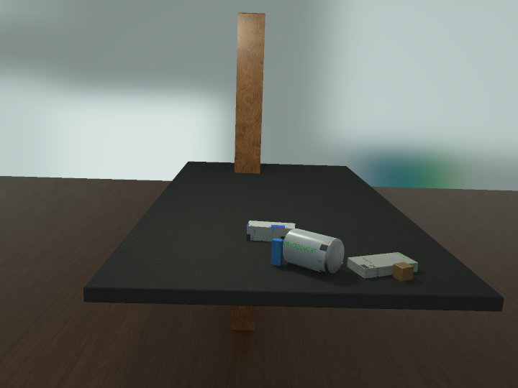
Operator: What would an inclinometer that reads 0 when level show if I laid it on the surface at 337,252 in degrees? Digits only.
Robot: 90
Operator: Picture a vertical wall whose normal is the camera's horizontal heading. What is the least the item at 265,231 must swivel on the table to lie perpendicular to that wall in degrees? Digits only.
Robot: 84
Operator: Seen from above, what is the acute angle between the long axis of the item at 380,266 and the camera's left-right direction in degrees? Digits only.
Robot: 21
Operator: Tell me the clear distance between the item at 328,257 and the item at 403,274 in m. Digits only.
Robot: 0.10
